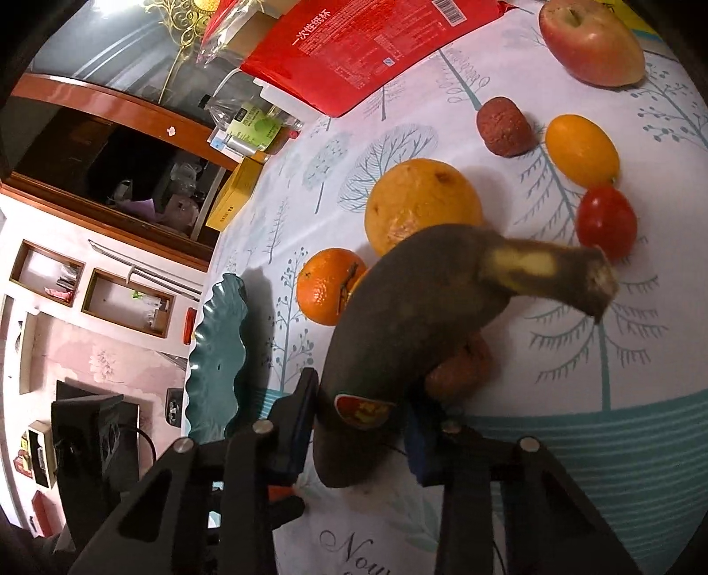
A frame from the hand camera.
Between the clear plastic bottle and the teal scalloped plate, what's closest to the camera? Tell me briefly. It's the teal scalloped plate.
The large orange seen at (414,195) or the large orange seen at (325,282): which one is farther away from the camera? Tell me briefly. Looks like the large orange seen at (325,282).
